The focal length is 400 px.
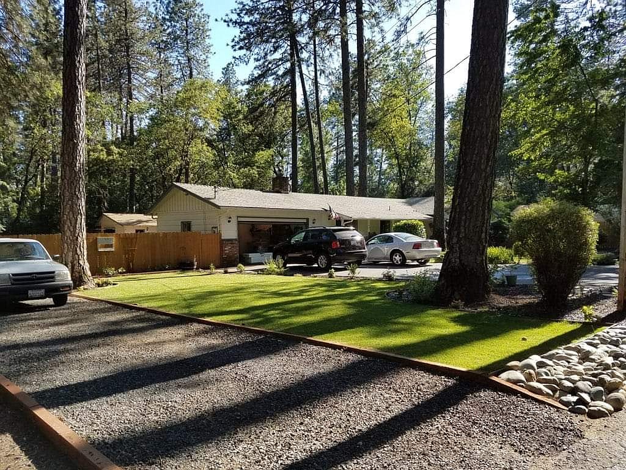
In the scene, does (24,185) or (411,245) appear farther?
(24,185)

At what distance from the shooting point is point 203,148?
31.7 m

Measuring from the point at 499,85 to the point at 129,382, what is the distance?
825 cm

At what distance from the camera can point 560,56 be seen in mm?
17156

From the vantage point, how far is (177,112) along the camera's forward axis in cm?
3134

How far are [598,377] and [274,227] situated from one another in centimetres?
2371

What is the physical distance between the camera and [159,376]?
4609mm

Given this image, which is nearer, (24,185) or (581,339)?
(581,339)

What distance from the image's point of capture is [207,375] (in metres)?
4.62

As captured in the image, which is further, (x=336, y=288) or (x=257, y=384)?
(x=336, y=288)

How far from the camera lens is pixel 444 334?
5.81 meters

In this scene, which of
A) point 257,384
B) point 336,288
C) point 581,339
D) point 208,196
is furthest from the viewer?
point 208,196

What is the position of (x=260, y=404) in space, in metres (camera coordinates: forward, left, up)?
(3.78, 0.50, -1.60)

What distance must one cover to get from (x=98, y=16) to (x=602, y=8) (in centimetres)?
3464

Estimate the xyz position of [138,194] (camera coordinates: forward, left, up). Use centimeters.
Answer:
(4109, 1791, 411)

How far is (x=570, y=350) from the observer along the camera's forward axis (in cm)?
475

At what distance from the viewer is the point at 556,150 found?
19828 millimetres

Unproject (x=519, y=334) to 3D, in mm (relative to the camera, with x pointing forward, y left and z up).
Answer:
(5707, -2940, -1415)

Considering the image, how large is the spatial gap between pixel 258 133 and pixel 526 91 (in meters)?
22.8

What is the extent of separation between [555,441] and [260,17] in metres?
32.6

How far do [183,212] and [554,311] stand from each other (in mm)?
19422

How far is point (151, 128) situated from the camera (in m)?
31.4

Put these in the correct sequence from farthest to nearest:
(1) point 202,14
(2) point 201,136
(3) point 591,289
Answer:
(1) point 202,14, (2) point 201,136, (3) point 591,289
